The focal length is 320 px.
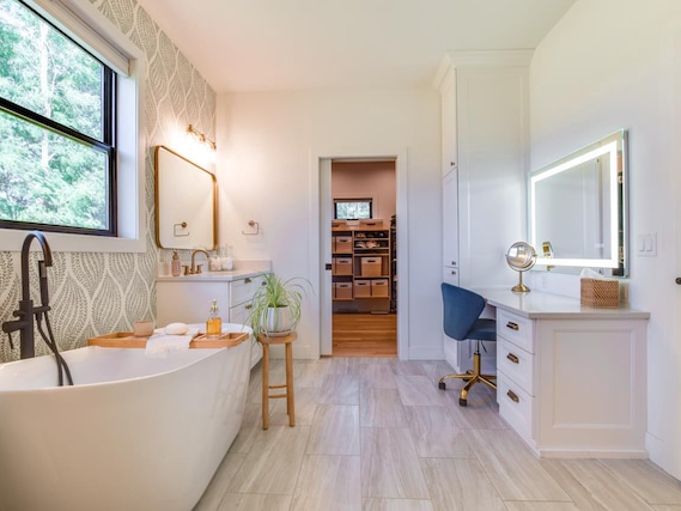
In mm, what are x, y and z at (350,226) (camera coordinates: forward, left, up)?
(5761, -164, 521)

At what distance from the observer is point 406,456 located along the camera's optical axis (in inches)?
63.4

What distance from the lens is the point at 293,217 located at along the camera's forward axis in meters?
3.24

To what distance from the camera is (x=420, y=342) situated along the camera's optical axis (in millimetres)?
3162

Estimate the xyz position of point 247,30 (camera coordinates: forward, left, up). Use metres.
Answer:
(2.34, 0.70, 1.68)

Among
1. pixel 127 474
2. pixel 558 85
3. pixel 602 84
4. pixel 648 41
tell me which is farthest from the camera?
pixel 558 85

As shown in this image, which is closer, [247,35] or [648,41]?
[648,41]

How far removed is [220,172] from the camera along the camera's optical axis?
3247 mm

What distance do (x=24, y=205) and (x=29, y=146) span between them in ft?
0.92

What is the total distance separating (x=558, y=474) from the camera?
1505mm

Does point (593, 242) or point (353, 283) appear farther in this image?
point (353, 283)

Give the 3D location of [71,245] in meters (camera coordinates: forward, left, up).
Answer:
(1.56, 1.36, 0.05)

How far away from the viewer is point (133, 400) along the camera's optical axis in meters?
0.98

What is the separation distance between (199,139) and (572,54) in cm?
292

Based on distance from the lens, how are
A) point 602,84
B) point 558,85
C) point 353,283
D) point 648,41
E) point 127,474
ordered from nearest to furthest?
point 127,474, point 648,41, point 602,84, point 558,85, point 353,283

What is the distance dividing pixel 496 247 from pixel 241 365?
7.25 feet

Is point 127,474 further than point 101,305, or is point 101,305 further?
point 101,305

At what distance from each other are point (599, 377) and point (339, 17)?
8.84ft

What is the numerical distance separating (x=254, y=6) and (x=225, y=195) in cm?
167

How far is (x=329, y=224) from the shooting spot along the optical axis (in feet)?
10.9

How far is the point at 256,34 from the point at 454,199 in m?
2.06

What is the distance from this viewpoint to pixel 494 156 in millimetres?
2708

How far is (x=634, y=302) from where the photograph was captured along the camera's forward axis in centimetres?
171
